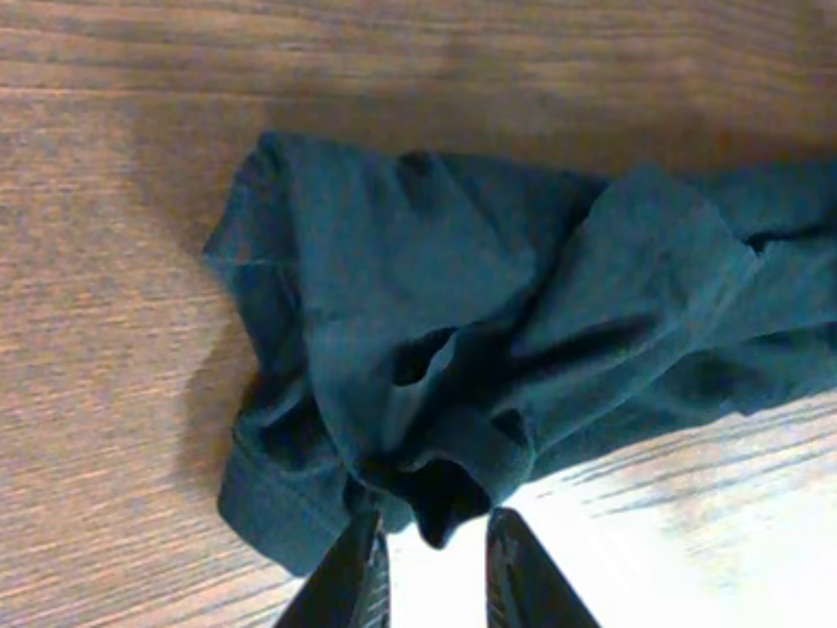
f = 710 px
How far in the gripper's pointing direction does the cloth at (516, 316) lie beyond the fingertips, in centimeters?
approximately 12.0 centimeters
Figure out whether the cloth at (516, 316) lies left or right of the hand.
right
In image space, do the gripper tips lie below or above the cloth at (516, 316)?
below
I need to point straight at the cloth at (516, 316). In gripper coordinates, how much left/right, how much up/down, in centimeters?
right by 2.3 centimeters, down by 2.7 centimeters
